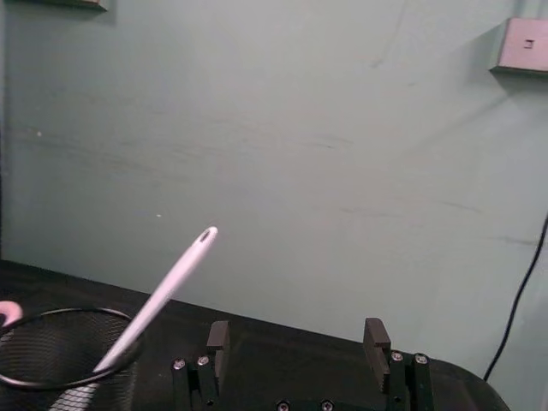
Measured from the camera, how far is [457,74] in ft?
2.24

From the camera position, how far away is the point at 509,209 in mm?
714

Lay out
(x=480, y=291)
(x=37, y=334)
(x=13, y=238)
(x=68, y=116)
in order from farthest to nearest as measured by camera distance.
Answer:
(x=13, y=238) > (x=68, y=116) > (x=480, y=291) > (x=37, y=334)

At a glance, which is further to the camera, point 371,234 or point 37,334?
point 371,234

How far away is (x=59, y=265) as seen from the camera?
86.5 cm

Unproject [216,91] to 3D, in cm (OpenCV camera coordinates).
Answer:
(-12.7, -25.5, 74.7)

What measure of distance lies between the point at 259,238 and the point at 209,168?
0.653 feet

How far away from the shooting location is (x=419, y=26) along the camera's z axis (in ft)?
2.22

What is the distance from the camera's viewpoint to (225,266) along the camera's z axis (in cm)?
81.1

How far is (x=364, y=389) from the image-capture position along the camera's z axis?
0.38 m

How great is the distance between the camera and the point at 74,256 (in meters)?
0.86

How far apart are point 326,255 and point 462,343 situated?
0.38m

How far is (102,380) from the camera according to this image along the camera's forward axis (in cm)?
19.4

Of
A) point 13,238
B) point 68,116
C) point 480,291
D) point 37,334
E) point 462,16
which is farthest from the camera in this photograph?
point 13,238

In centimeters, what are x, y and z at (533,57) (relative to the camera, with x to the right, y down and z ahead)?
(48.6, -27.8, 62.7)

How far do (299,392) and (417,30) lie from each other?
69.5 centimetres

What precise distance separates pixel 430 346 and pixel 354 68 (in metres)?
0.66

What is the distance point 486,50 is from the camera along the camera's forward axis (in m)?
0.67

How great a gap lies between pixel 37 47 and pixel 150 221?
1.587 feet

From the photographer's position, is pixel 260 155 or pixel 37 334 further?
pixel 260 155

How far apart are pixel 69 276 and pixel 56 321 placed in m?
0.29

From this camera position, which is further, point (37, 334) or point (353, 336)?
point (353, 336)

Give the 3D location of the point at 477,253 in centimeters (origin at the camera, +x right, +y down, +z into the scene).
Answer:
(44.9, 10.3, 73.7)
